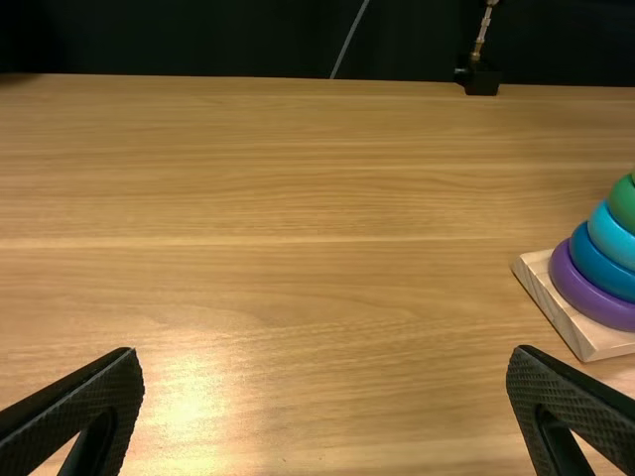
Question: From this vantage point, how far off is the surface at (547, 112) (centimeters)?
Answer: 53.0 centimeters

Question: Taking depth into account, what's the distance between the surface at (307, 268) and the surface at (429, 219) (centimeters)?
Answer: 12.3 centimeters

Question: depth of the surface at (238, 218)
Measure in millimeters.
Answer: 330 millimeters

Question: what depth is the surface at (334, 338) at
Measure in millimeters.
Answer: 246 millimeters

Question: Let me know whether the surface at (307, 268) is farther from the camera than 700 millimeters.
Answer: No

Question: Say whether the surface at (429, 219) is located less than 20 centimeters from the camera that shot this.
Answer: No

